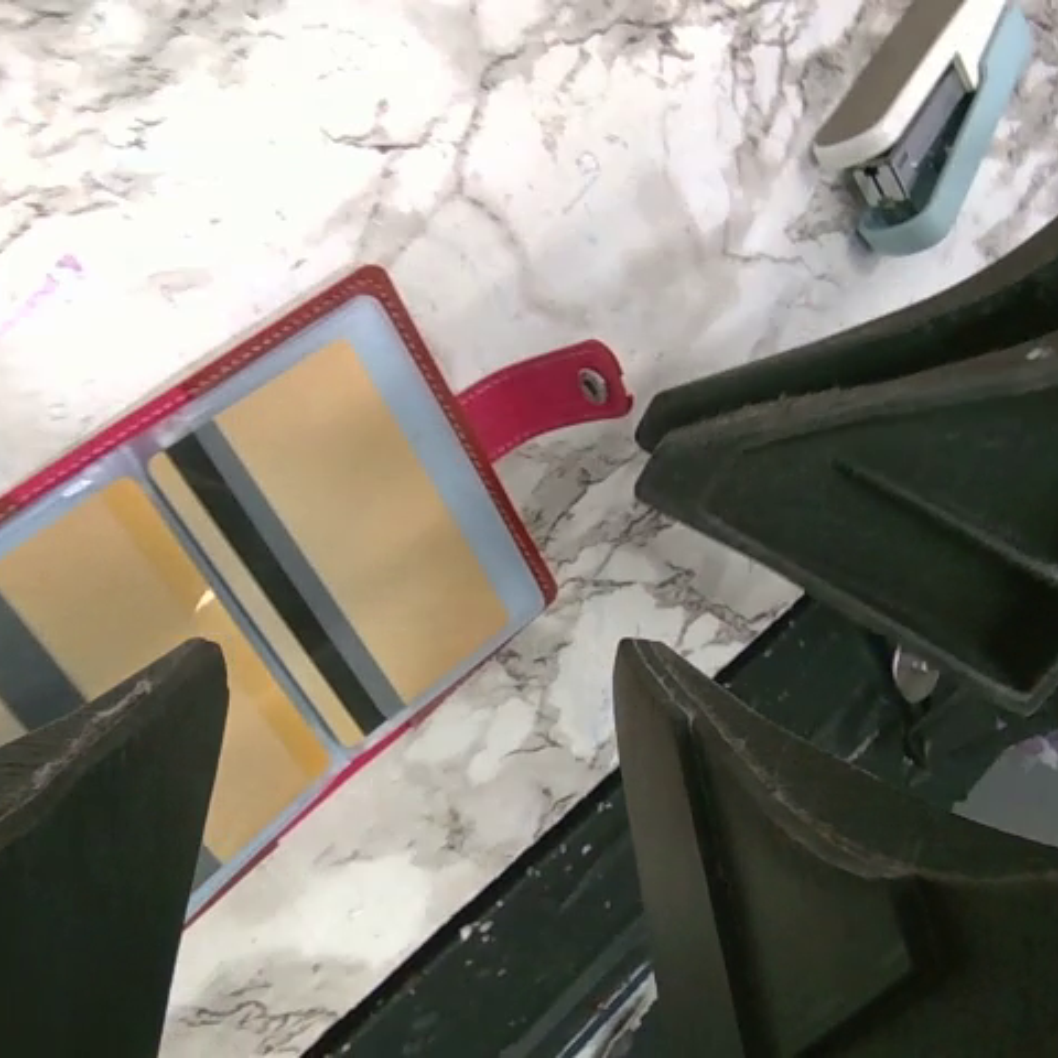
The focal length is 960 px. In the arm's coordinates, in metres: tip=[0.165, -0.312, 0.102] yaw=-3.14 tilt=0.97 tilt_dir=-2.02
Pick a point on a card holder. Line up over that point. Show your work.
Card holder: at (276, 519)
Where the gripper would land: (242, 612)
Offset right in the image ≈ 0.008 m
Offset up in the image ≈ 0.021 m
Image right, in the arm's axes = (cos(yaw), sin(yaw)) = (cos(-3.14), sin(-3.14)) = (-1.000, -0.002)
Image up, in the arm's axes = (-sin(yaw), cos(yaw)) = (0.002, -1.000)
Move = offset right * image right + offset up * image up = 0.008 * (-1.000, -0.002) + 0.021 * (0.002, -1.000) = (-0.008, -0.021) m
Target = tip + move = (0.165, -0.312) + (-0.008, -0.021) = (0.157, -0.333) m
Distance to move = sqrt((-0.008)^2 + (-0.021)^2) = 0.022 m
Lined up already (within 0.02 m)? 0.022 >= 0.02, so no
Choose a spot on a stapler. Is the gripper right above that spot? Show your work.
Stapler: at (904, 137)
Where the gripper would land: (242, 612)
Offset right in the image ≈ 0.221 m
Offset up in the image ≈ 0.148 m
Image right, in the arm's axes = (cos(yaw), sin(yaw)) = (cos(-3.14), sin(-3.14)) = (-1.000, -0.002)
Image up, in the arm's axes = (-sin(yaw), cos(yaw)) = (0.002, -1.000)
Move = offset right * image right + offset up * image up = 0.221 * (-1.000, -0.002) + 0.148 * (0.002, -1.000) = (-0.221, -0.148) m
Target = tip + move = (0.165, -0.312) + (-0.221, -0.148) = (-0.056, -0.460) m
Distance to move = sqrt((-0.221)^2 + (-0.148)^2) = 0.266 m
Lined up (within 0.02 m)? 0.266 >= 0.02, so no
